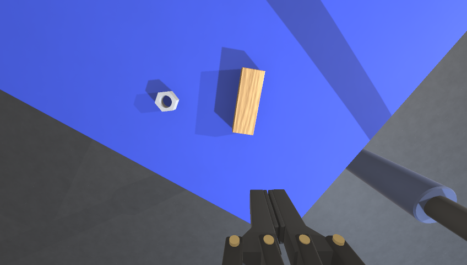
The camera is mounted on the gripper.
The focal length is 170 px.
| tool tip to the block along axis | 0.185 m |
| tool-frame planar TCP move to the nut | 0.146 m to the left and 0.041 m up |
| pixel (370, 78) position wrt fingertips | 0.222 m to the right, 0.084 m up and 0.219 m forward |
| distance camera to the nut | 0.300 m |
| pixel (302, 135) lateral position vs fingertips | 0.111 m to the right |
| the block up/down offset (gripper frame) | 0.047 m up |
